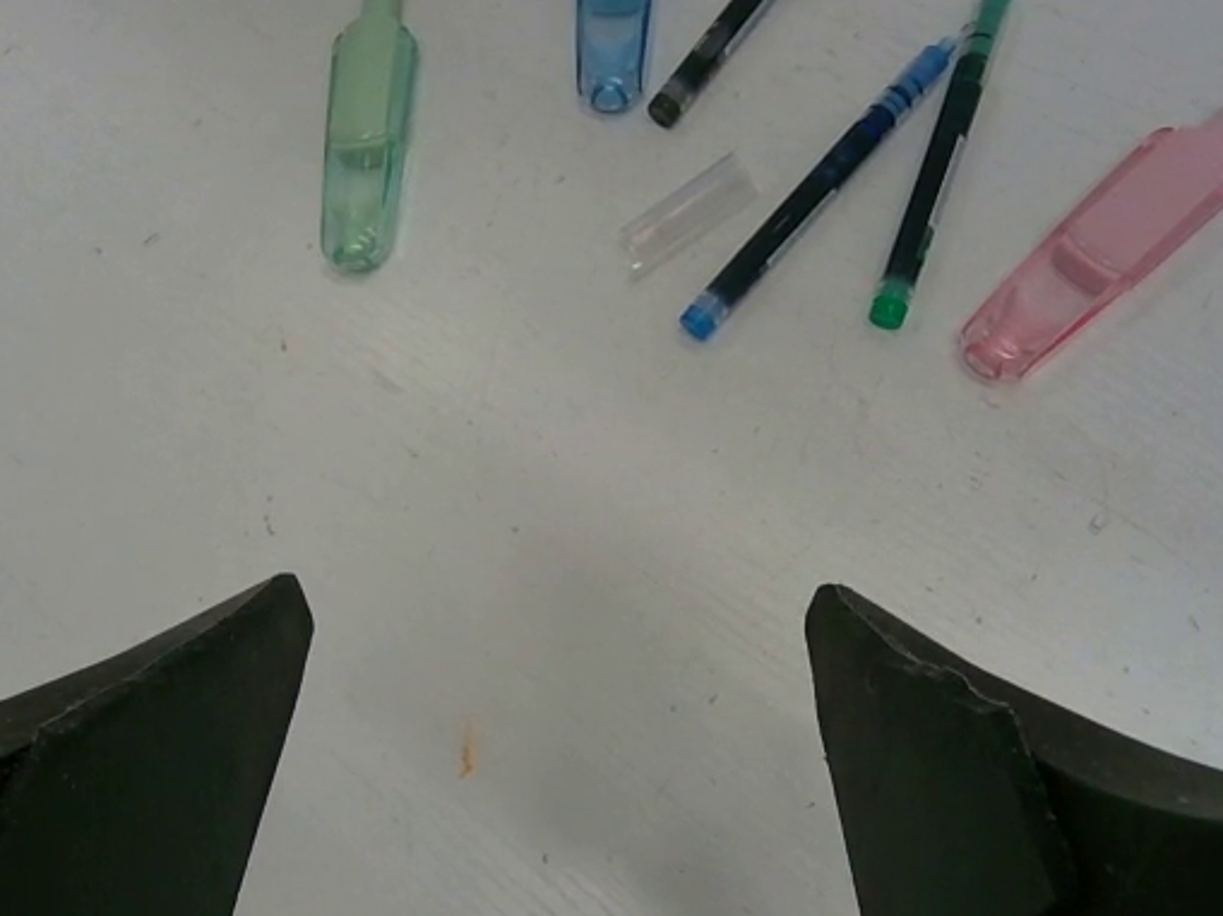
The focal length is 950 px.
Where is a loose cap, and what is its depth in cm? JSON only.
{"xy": [685, 210], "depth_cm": 27.0}
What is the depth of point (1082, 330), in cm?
24.3
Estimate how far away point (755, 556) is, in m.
0.249
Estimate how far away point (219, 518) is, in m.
0.279
